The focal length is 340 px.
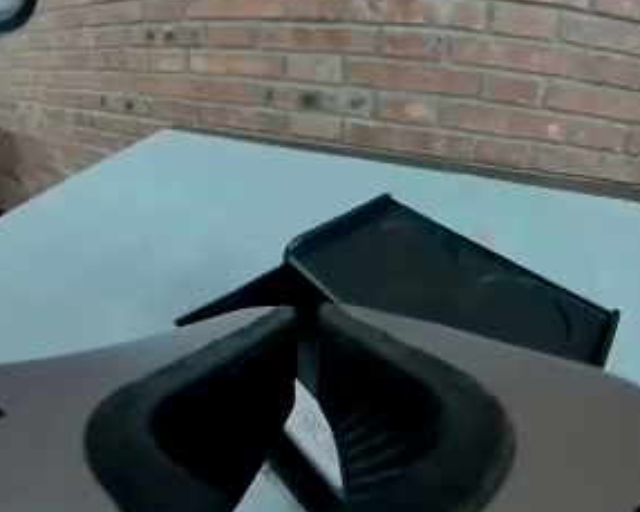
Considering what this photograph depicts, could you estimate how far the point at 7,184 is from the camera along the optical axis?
4.081ft

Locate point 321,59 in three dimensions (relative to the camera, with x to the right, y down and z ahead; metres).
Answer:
(0.003, -0.349, 0.536)

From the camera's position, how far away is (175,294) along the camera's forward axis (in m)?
0.352

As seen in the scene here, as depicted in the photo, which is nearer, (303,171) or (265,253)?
(265,253)

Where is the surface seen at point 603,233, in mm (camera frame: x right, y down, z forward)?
(403, -4, 415)

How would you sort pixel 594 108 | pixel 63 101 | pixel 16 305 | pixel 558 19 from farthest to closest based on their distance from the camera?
pixel 63 101
pixel 594 108
pixel 558 19
pixel 16 305

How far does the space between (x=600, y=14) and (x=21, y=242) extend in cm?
93.7

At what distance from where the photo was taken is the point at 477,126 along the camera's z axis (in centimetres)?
53.5

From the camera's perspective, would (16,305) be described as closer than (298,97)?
Yes

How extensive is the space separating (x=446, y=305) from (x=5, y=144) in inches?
66.94

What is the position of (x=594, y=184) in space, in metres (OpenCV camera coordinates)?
(0.503, -0.096, 0.521)

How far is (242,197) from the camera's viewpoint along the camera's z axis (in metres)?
0.487

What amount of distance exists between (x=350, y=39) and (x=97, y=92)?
717 millimetres

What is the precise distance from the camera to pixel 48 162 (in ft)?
3.321

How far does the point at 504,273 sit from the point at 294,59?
51.1cm

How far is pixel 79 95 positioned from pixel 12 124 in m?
0.552

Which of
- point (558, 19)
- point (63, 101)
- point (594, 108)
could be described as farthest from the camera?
point (63, 101)

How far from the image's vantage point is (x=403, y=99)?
543mm

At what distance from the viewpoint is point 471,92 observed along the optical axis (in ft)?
1.645

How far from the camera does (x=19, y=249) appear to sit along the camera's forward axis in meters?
0.372

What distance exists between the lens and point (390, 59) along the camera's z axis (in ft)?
1.650

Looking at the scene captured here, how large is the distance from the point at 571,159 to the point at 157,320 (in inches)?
26.88

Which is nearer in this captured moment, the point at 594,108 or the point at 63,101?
the point at 594,108
